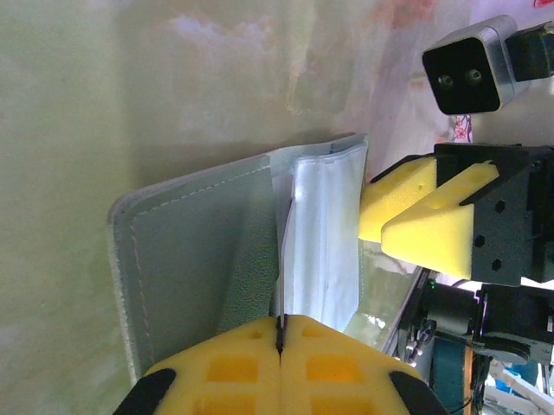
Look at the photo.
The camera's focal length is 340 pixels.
Query: Range to the open card holder at x=190, y=251? Answer in a sentence.
Result: From the viewpoint of this photo, the open card holder at x=190, y=251 is 8.5 centimetres away.
Query: Could you tell me how far apart the open card holder at x=190, y=251 and point x=473, y=226 really are? Answer in a sentence.
Result: The straight-line distance between the open card holder at x=190, y=251 and point x=473, y=226 is 12.1 centimetres.
Query: Has point x=43, y=350 got more than 10 centimetres of space between it and the camera?
Result: No.
Query: How far do you reckon point x=518, y=190 is from point x=403, y=35? Answer in a sentence.
Result: Measured point to point, point x=518, y=190 and point x=403, y=35 are 13.8 centimetres apart.
Query: between point x=518, y=190 and point x=280, y=307 which is further from camera
Answer in a sentence.
Result: Seen from the camera, of point x=518, y=190 and point x=280, y=307 the further one is point x=518, y=190.
Query: camera to point x=434, y=105 longer than camera to point x=473, y=226?
Result: Yes.
